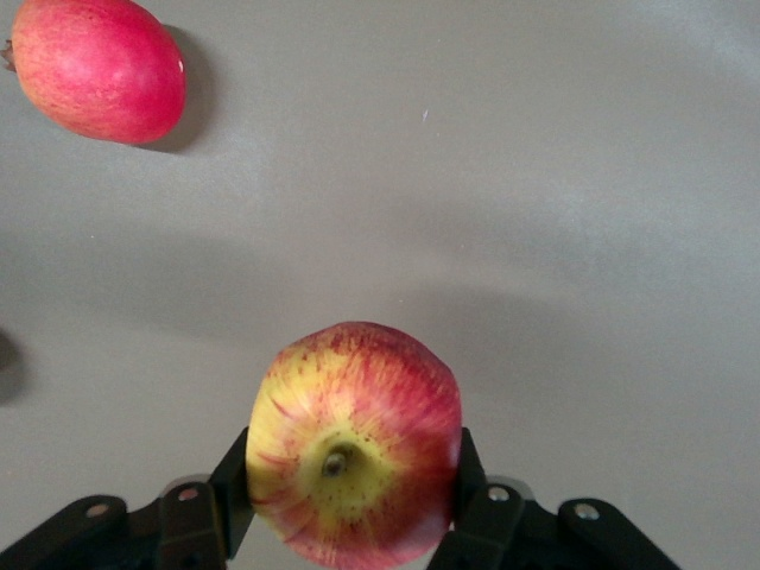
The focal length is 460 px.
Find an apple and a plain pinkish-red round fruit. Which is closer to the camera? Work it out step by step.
Apple: pixel (352, 451), depth ≈ 12.4 cm
Plain pinkish-red round fruit: pixel (99, 64), depth ≈ 21.6 cm
Comparison: 12.4 < 21.6
Answer: apple
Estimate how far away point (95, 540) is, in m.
0.100
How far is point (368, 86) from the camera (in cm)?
28.9
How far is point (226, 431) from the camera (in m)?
0.338
